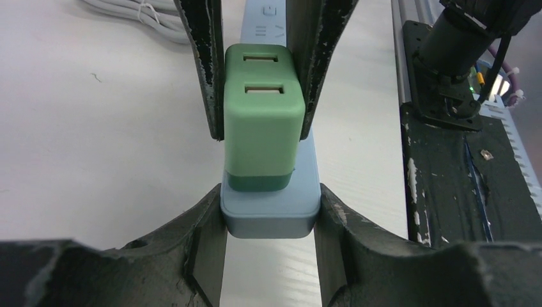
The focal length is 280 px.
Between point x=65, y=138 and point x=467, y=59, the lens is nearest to point x=65, y=138.
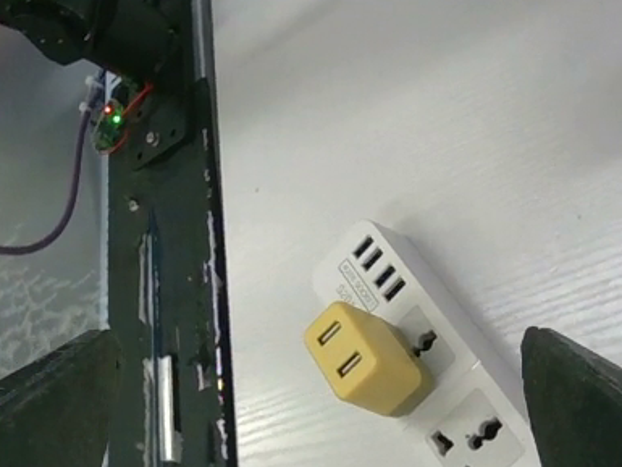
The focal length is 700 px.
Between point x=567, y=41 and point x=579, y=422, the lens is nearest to point x=579, y=422.
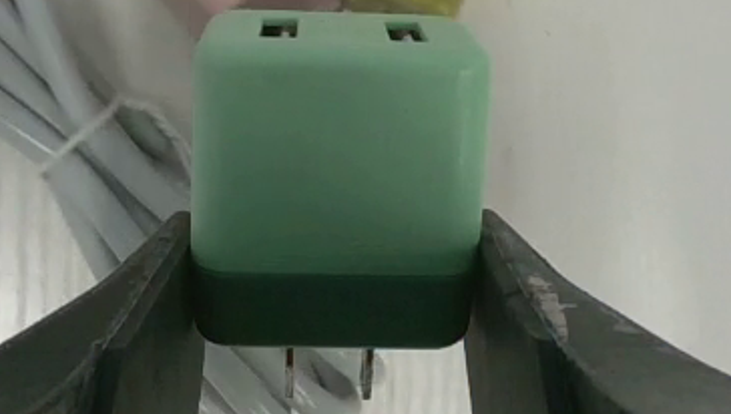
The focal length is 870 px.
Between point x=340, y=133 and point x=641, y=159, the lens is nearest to point x=340, y=133.
